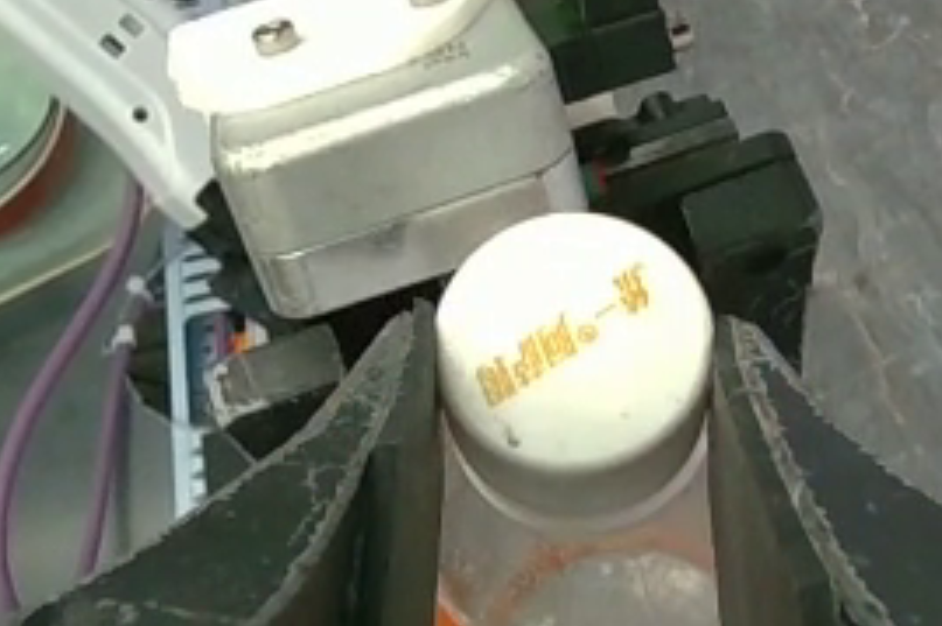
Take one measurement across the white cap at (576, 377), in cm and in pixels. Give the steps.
Physical span ≈ 3.1 cm
Edge pixels: (576, 215), (576, 515)
Span in the image = 515 − 215 = 300 px
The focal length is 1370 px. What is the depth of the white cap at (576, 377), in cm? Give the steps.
Depth = focal length × physical span ÷ span in the image = 1370 × 3.1 ÷ 300 = 14.2 cm
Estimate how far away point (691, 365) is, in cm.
13.8
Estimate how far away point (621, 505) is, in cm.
14.0
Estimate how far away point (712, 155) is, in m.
0.220
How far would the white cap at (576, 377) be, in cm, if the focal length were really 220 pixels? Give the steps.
Depth = focal length × physical span ÷ span in the image = 220 × 3.1 ÷ 300 = 2.3 cm
